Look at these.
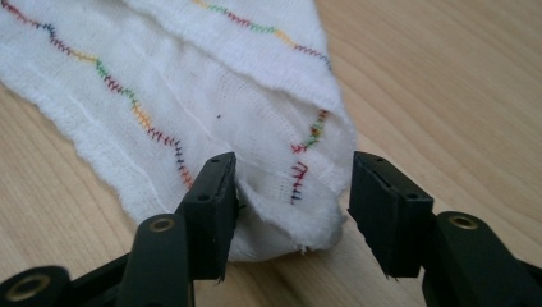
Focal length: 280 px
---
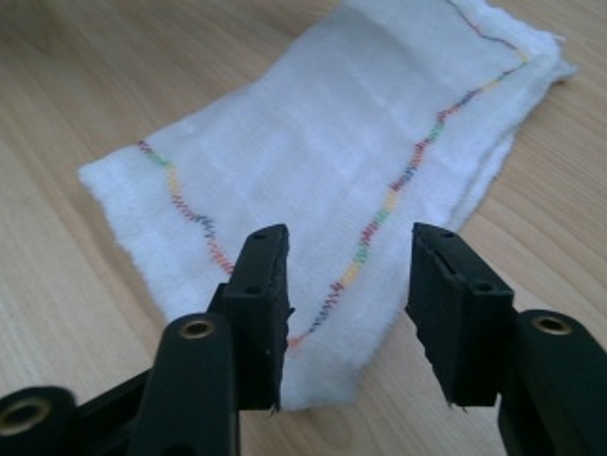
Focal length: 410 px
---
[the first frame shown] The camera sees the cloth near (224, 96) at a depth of 12 cm.
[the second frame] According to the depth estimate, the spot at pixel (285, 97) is 22 cm from the camera.
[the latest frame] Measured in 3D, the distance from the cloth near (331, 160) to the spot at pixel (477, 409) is 12 cm.
